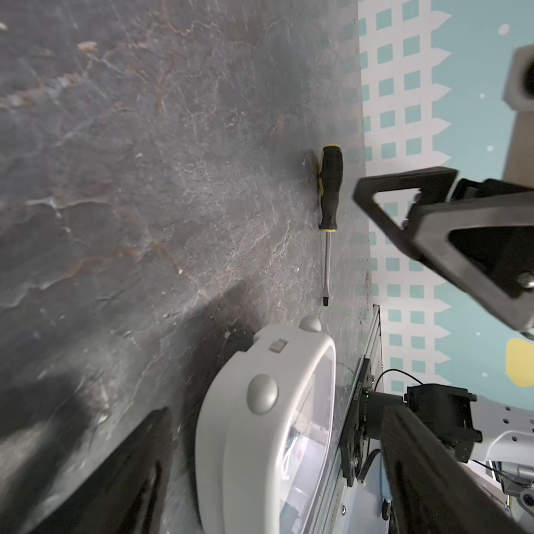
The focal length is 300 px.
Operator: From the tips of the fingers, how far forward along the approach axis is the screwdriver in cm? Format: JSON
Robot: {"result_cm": 23.9}
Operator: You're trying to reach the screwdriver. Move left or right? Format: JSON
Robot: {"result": "right"}
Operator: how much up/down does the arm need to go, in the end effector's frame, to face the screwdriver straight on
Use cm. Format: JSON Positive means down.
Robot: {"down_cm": -2.3}
